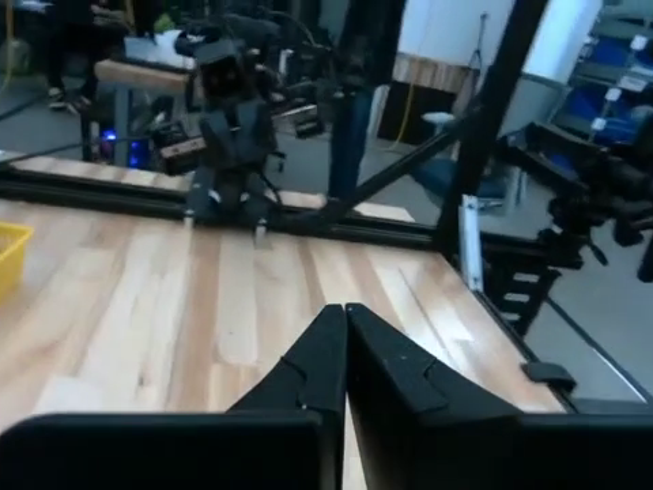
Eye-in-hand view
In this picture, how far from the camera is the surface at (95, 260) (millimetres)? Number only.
515

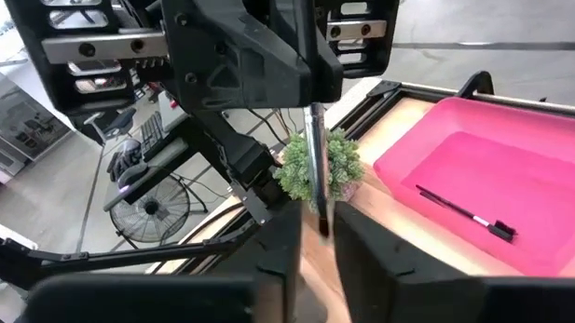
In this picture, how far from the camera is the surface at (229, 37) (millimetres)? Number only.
117

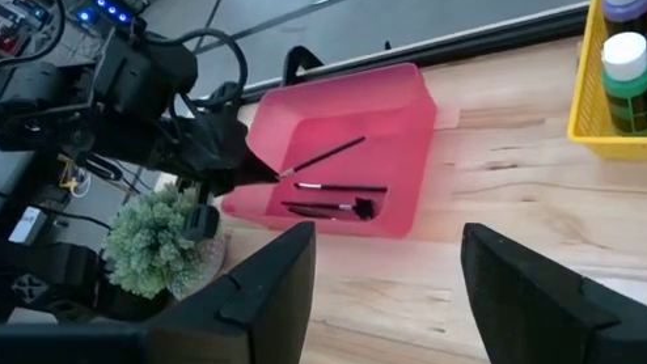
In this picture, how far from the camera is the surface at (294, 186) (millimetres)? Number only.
592

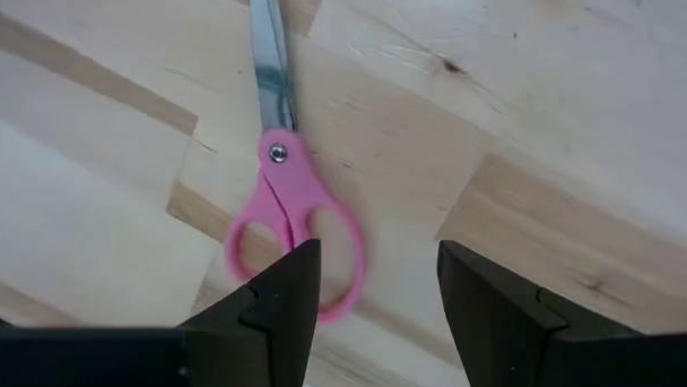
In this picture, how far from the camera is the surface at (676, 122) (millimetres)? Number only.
115

